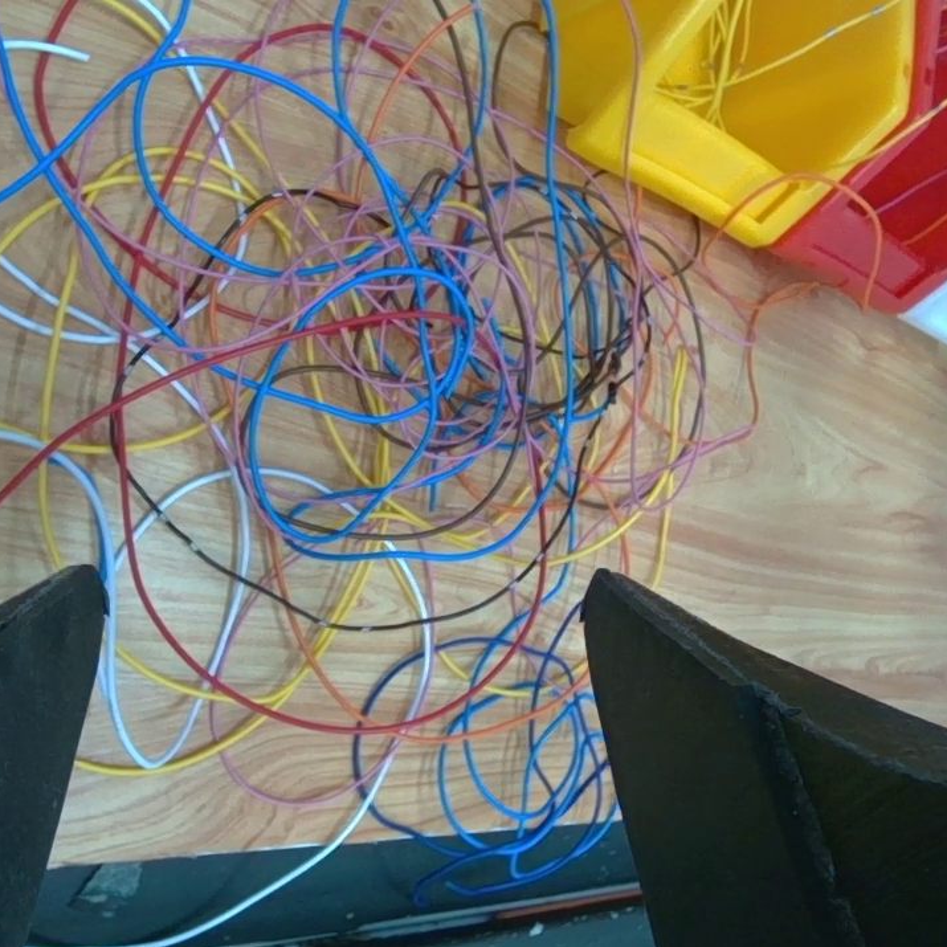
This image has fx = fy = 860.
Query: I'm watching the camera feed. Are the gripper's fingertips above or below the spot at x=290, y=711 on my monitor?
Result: Above
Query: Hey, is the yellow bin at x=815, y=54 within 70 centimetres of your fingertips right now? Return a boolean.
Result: True
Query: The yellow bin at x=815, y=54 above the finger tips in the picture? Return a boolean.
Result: True
